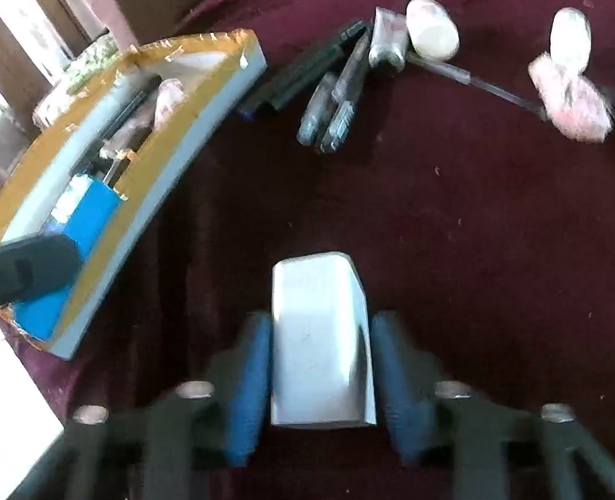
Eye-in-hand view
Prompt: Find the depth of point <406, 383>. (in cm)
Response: 7.9 cm

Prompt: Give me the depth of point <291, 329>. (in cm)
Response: 10.7 cm

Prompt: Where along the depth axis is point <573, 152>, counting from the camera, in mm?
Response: 152 mm

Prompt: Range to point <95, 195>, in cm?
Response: 11.4 cm

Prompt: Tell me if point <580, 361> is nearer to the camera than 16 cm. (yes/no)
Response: Yes

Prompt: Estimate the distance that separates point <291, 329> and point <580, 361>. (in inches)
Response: 4.5 in

